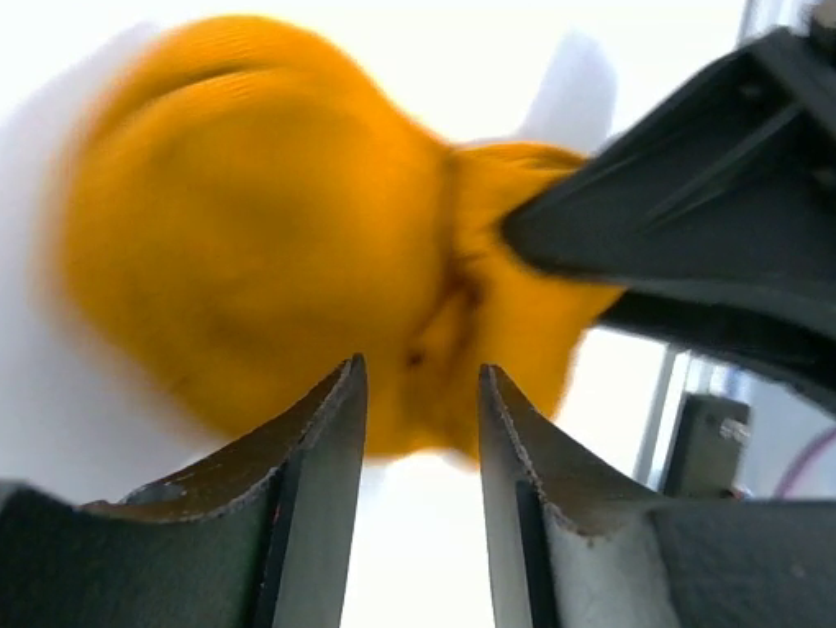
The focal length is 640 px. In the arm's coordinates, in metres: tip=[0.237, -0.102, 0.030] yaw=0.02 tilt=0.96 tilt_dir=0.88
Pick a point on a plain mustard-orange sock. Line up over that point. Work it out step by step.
Plain mustard-orange sock: at (261, 225)
Spot straight below the gripper: (382, 361)
Error right in the picture ≈ -0.028 m
Error up in the picture ≈ 0.036 m
Picture right, in the arm's axes = (cos(yaw), sin(yaw)) = (cos(0.02), sin(0.02)) = (1.000, 0.020)
Picture up, in the arm's axes = (-sin(yaw), cos(yaw)) = (-0.020, 1.000)
Move = error right × picture right + error up × picture up = -0.028 × (1.000, 0.020) + 0.036 × (-0.020, 1.000) = (-0.029, 0.035) m
Target = tip + move = (0.237, -0.102) + (-0.029, 0.035) = (0.208, -0.067) m
Length of the move = √((-0.029)² + 0.035²) = 0.045 m
Lined up already (within 0.02 m)? 0.045 ≥ 0.02, so no
